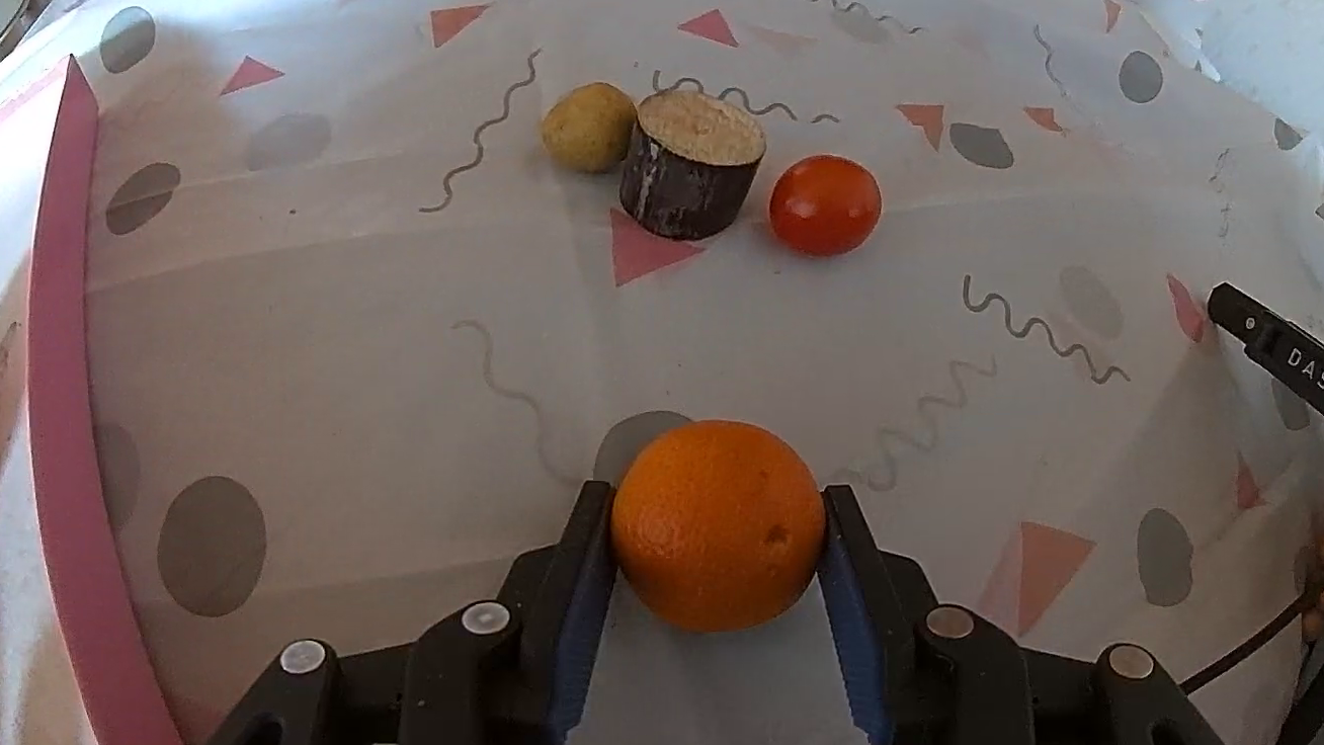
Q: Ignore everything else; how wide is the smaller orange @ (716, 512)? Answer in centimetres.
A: Close to 3.6cm.
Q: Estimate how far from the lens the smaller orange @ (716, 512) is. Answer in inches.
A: The smaller orange @ (716, 512) sits about 3.8in away.
